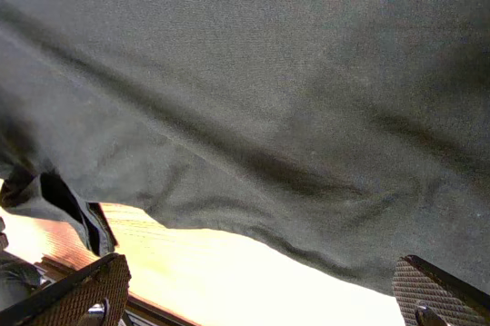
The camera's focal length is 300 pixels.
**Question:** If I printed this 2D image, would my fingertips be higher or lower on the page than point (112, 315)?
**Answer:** higher

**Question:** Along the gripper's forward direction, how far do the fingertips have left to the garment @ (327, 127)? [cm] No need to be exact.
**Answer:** around 8 cm

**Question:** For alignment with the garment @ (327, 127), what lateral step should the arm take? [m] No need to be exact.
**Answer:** 0.03 m right

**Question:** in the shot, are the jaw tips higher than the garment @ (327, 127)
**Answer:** no

